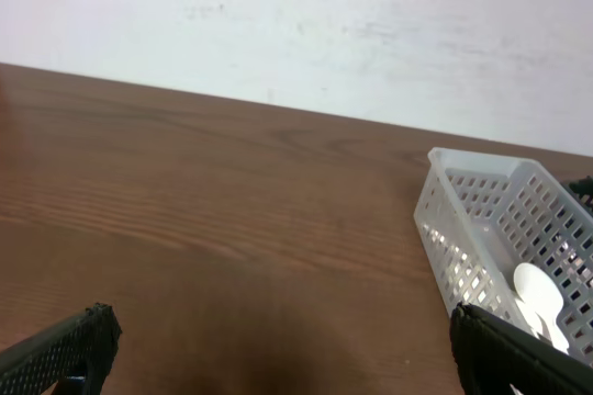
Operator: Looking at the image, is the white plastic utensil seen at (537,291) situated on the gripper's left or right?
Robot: Right
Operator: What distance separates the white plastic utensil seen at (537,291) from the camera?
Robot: 13.2 inches
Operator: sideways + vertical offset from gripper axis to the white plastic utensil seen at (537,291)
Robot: Right: 9.6 inches / down: 6.1 inches
